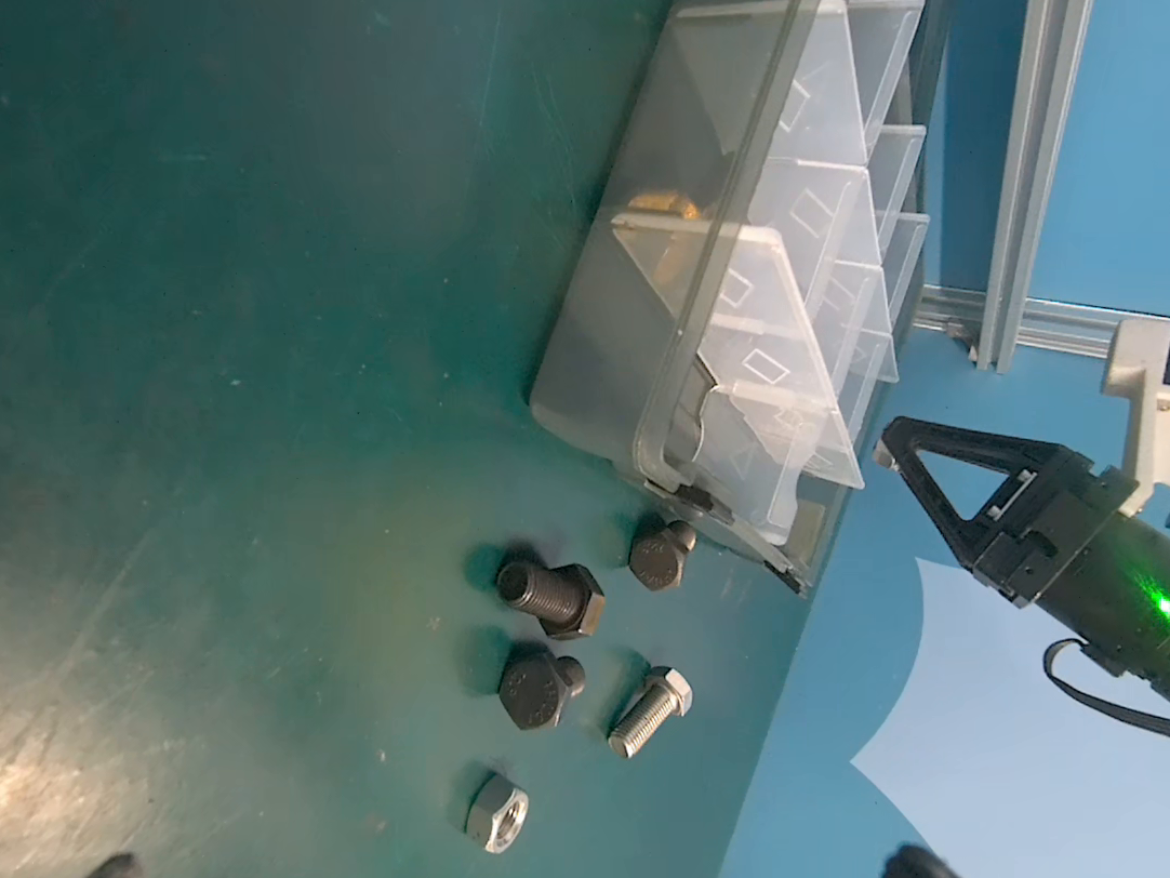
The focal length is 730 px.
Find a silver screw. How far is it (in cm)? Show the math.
Location: (663, 702)
Opposite edges: (626, 757), (680, 674)
Apparent size = sqrt((680 - 626)^2 + (757 - 674)^2) = 99 px
Actual size: about 4.7 cm
Distance = focal length * actual size / apparent size = 730 * 4.7 / 99 = 34.7 cm
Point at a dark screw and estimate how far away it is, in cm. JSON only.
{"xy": [555, 594], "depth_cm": 24.7}
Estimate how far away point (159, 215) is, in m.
0.122
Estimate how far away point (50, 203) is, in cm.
10.9
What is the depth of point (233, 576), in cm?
15.4
